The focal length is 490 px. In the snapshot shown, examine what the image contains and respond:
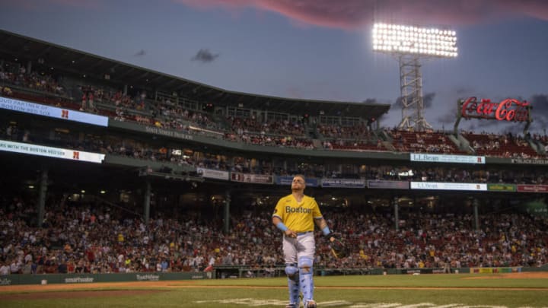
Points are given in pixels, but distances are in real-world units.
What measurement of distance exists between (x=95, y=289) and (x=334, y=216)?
33823 mm

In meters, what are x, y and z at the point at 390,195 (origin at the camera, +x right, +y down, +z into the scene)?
(12.98, 4.57, 54.44)

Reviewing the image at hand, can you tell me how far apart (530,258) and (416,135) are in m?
18.8

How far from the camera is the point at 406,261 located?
1697 inches

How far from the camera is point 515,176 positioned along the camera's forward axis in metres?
56.6

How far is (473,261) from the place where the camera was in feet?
145

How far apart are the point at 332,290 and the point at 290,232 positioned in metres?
9.35

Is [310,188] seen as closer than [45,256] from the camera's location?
No

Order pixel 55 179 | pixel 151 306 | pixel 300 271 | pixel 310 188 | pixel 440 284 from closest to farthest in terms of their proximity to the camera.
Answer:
pixel 300 271, pixel 151 306, pixel 440 284, pixel 55 179, pixel 310 188

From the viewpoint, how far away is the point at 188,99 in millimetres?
53844

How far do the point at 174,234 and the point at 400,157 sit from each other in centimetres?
2551

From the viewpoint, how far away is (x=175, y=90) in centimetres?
5153

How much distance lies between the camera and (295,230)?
8570mm

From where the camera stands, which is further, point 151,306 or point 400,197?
point 400,197

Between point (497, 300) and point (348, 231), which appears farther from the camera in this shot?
point (348, 231)

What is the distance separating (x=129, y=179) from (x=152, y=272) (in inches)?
545

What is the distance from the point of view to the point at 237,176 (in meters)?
45.4

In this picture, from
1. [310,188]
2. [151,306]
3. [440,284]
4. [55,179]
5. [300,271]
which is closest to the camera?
[300,271]

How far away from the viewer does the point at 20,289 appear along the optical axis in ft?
67.2

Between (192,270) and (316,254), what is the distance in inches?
473

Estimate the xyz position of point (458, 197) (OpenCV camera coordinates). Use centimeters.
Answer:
(2127, 500, 5647)

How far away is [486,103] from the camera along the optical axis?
58.1 meters

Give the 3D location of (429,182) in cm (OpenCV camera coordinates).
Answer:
(1617, 300, 5091)
